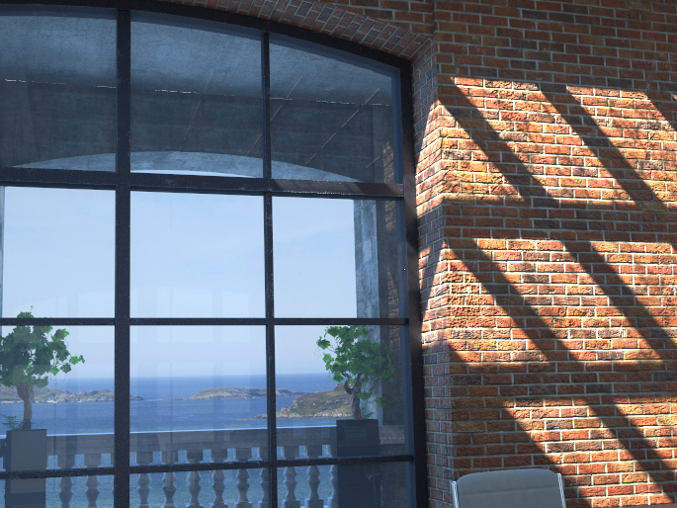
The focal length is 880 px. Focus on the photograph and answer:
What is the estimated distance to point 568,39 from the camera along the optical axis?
557cm

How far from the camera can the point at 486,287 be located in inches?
202

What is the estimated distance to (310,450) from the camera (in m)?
5.16

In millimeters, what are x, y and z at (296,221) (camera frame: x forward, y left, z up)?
(5361, 255, 195)

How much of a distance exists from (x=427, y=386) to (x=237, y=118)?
6.56ft

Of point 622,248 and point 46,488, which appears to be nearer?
point 46,488

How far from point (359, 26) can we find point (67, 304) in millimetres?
2391

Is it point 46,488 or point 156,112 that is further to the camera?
point 156,112

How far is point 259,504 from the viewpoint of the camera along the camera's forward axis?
502 cm

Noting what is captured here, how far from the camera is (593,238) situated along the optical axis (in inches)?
212

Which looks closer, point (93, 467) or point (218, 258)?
point (93, 467)

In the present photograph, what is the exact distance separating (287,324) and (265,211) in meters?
0.69

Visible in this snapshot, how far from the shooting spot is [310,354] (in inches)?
207

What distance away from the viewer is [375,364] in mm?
5359

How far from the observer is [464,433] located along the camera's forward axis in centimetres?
494

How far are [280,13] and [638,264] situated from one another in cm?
268

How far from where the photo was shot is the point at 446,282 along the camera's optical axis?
5058 mm

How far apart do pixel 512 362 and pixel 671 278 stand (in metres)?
1.23

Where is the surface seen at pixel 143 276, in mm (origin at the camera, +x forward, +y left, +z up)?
(5038, 1127, -129)

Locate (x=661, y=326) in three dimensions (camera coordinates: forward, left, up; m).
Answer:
(5.42, -1.98, -0.45)

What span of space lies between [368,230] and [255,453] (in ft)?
5.01
